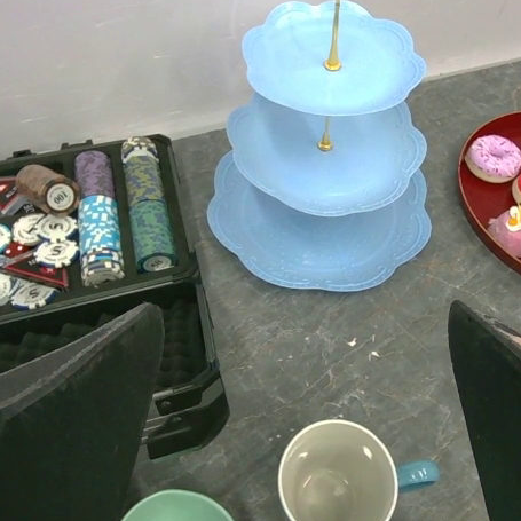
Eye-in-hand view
<question>How far does the hand need to go straight ahead to be even with the mint mug at (x=340, y=476)? Report lengths in inches.</question>
<answer>1.5 inches</answer>
<question>Checking alignment with the mint mug at (x=340, y=476): does the arm go left or right?</question>
<answer>Right</answer>
